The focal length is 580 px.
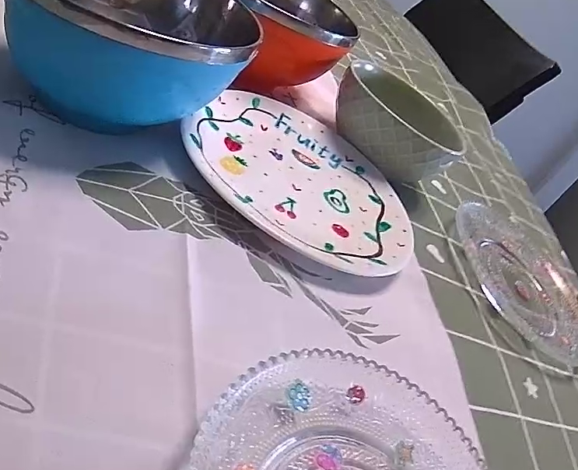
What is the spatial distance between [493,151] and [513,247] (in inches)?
9.45

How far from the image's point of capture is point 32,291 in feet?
0.62

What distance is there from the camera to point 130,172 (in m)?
0.27

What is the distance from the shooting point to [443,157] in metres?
0.38

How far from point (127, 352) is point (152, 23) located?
0.19 meters

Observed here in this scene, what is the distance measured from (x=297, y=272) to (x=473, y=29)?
81.3 centimetres

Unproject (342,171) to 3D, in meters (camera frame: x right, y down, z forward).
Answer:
(0.035, -0.041, 0.375)

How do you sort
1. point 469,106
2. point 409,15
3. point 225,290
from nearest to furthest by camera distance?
point 225,290 < point 469,106 < point 409,15

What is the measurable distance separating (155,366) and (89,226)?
0.07 m

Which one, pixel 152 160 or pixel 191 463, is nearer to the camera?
pixel 191 463

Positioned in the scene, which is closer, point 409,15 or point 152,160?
point 152,160

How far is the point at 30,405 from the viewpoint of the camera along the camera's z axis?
6.29 inches

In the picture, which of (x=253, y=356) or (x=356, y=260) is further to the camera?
(x=356, y=260)

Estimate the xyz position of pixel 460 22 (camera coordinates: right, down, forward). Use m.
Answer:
(0.312, -0.387, 0.962)

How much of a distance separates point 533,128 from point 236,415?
1.56m

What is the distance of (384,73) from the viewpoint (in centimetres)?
43.2

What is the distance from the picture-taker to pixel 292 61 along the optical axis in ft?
1.22

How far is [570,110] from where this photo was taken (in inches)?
59.05

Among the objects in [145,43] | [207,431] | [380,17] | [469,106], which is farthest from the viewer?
[380,17]

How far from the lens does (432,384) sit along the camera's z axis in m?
0.28

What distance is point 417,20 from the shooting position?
1.05 m

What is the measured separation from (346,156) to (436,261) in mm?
90

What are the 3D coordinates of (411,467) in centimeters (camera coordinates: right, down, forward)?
(5.2, 9.1, 22.0)
